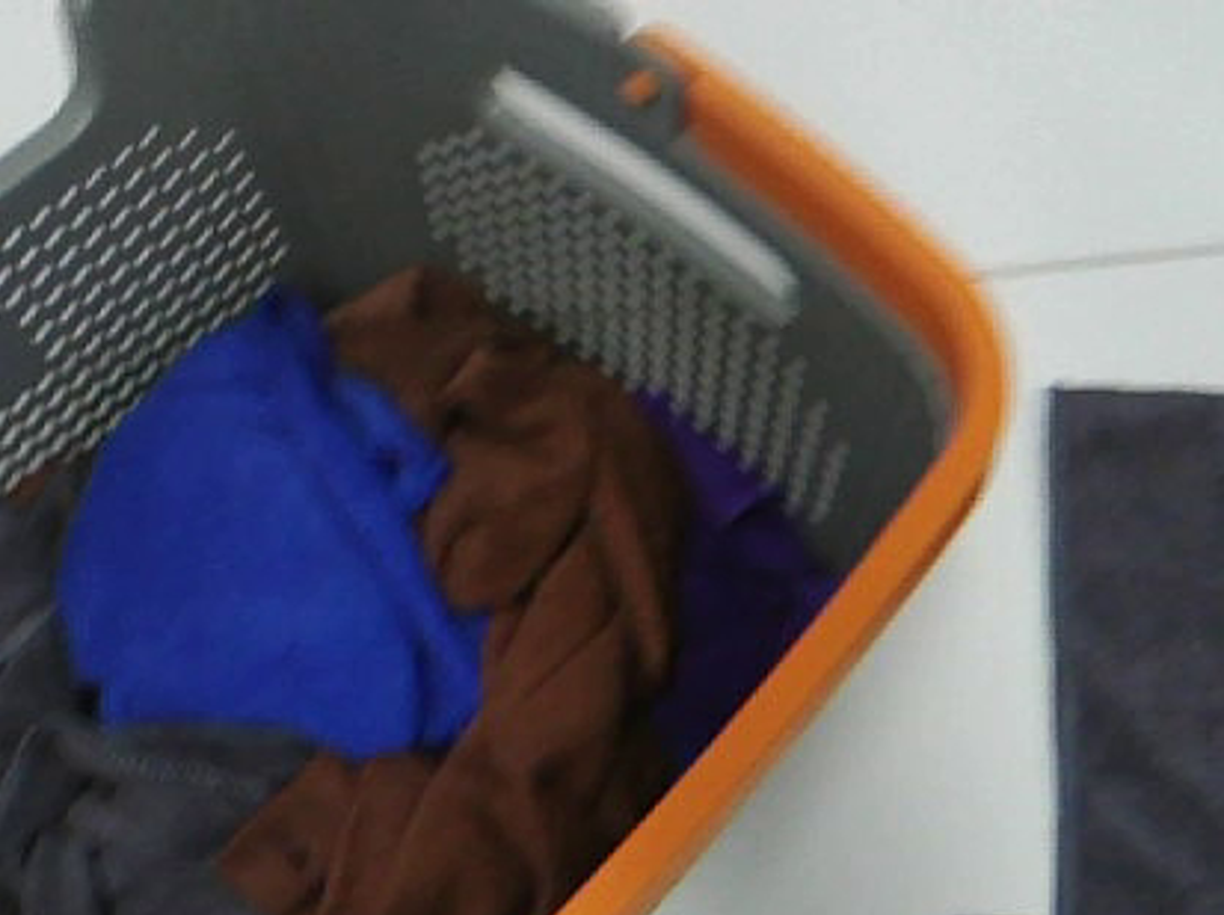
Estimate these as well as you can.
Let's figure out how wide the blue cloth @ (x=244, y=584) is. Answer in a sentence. The width across the blue cloth @ (x=244, y=584) works out to 120 mm.
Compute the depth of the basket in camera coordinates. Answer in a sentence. As far as I can tell, the basket is 460 mm from the camera.
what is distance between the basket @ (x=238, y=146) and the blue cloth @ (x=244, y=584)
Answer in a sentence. A straight line from the basket @ (x=238, y=146) to the blue cloth @ (x=244, y=584) would be 137 mm long.
